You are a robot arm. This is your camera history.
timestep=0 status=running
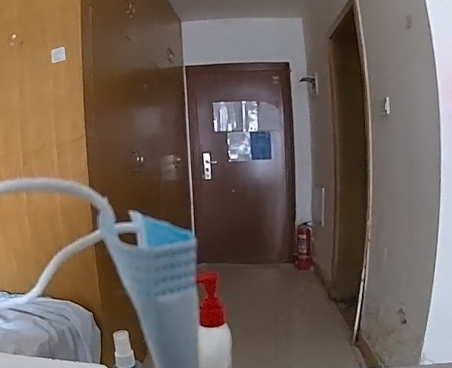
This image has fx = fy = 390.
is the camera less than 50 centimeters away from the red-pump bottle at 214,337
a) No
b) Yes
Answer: b) Yes
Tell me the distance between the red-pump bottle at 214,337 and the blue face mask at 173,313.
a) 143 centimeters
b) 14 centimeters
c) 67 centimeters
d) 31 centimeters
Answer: d) 31 centimeters
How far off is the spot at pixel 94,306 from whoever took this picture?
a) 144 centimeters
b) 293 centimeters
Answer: a) 144 centimeters
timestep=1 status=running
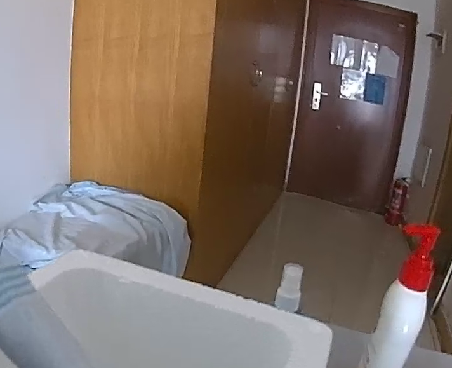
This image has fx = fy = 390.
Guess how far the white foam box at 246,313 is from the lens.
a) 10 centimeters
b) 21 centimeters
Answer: b) 21 centimeters
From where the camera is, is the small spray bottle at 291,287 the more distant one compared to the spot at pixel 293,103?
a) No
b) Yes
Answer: a) No
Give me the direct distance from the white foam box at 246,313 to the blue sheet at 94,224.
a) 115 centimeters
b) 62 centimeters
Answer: a) 115 centimeters
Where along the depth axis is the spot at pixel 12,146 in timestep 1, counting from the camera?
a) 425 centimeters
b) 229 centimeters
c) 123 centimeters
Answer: c) 123 centimeters
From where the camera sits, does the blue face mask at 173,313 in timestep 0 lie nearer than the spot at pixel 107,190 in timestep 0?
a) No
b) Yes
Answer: b) Yes
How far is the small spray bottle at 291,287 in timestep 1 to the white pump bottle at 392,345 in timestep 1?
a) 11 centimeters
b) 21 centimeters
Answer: a) 11 centimeters
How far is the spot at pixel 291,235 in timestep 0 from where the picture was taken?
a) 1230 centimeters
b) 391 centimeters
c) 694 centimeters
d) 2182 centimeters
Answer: b) 391 centimeters
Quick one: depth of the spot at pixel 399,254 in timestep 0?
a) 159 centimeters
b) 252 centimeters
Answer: a) 159 centimeters
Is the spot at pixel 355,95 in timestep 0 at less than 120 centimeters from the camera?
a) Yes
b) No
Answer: b) No
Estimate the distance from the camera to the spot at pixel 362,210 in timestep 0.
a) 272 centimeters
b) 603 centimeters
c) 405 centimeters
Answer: a) 272 centimeters
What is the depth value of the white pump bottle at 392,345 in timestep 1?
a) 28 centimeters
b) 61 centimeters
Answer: a) 28 centimeters
